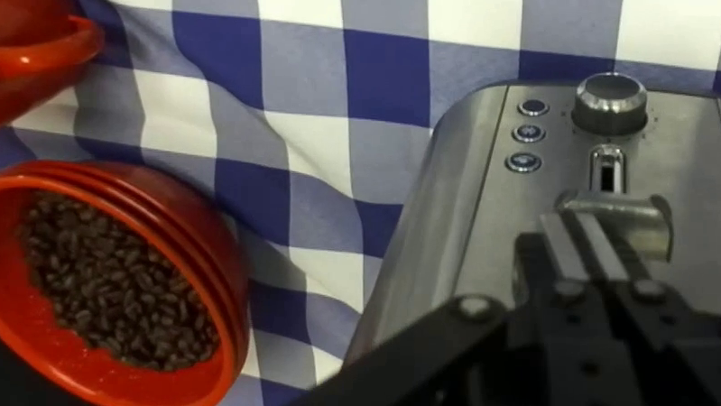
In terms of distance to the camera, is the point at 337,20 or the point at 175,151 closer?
the point at 337,20

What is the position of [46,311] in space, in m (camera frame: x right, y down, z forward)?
(-0.180, 0.063, 0.414)

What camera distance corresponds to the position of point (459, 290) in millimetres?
181

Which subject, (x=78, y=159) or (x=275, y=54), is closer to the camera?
(x=275, y=54)

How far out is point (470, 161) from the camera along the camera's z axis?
226 millimetres

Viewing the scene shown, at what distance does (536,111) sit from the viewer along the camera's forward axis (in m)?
0.240

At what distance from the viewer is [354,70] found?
1.004ft

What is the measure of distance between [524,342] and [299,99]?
225mm

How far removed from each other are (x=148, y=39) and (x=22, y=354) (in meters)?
0.199

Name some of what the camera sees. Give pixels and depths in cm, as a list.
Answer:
- metal lever (647, 222): 17.1 cm
- dial (612, 102): 21.8 cm

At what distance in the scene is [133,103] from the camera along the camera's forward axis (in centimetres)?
36.0

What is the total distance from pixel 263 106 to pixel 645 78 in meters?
0.179

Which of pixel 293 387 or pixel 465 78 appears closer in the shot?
pixel 465 78

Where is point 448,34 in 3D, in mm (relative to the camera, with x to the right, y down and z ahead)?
(38, -73, 281)

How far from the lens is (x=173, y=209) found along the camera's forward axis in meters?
0.330

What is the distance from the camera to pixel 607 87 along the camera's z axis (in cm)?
22.5

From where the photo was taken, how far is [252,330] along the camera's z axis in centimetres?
42.4

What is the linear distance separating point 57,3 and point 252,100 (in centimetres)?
9.7
